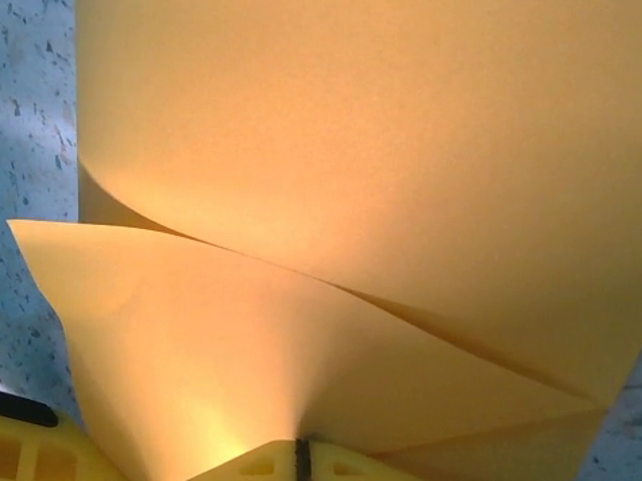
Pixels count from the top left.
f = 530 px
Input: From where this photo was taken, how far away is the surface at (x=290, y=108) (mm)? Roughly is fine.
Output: Approximately 77mm.
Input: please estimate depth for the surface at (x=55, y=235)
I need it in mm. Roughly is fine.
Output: Approximately 115mm.
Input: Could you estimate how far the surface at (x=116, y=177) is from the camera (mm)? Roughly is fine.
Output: Approximately 100mm.
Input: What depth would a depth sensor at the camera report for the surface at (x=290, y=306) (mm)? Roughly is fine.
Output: Approximately 84mm.
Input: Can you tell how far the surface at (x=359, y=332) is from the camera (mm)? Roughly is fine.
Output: Approximately 79mm.
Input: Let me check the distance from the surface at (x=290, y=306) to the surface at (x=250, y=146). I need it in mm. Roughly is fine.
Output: Approximately 26mm.
